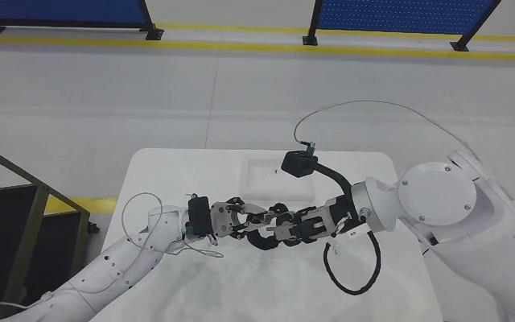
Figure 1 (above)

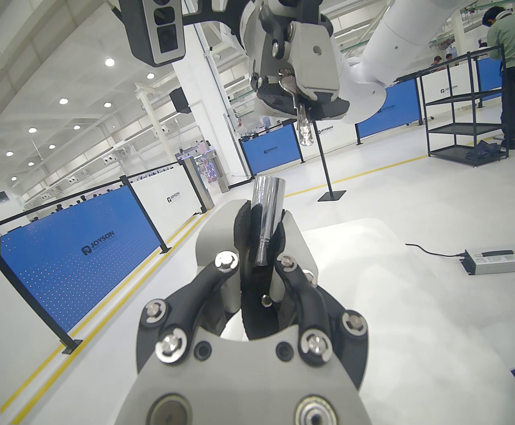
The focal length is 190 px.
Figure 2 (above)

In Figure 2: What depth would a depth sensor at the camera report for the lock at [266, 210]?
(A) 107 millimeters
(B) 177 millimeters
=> A
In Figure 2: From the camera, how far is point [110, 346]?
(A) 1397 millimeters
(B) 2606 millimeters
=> A
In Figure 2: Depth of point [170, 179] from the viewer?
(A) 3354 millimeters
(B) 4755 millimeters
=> A
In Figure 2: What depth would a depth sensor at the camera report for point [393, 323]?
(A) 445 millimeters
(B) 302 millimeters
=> B
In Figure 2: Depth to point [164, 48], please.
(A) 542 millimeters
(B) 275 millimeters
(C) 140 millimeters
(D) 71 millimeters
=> C
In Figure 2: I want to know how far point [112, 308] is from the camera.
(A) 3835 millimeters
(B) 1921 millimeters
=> B
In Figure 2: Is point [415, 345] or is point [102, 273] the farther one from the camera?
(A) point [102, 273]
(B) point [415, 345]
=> A
